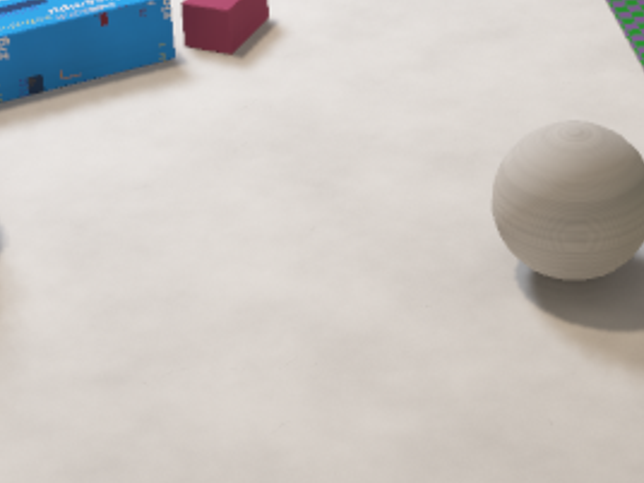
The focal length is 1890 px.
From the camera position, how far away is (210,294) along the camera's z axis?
893mm

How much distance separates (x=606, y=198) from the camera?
0.847 metres

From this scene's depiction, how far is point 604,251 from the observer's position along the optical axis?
0.856 m

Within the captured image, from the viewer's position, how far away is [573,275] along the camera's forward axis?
34.22 inches

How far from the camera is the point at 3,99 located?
1.057 metres

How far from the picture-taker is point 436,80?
41.66 inches

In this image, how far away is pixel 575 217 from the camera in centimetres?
84.7

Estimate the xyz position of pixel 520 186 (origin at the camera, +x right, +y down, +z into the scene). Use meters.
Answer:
(0.088, -0.025, 0.857)

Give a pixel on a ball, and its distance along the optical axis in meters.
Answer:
[573, 200], 0.846 meters

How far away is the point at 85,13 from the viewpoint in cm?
105.5

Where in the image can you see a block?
(224,10)

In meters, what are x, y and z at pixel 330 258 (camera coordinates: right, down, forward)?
(0.004, 0.008, 0.915)

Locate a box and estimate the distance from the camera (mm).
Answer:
(51, 37), 1050 mm
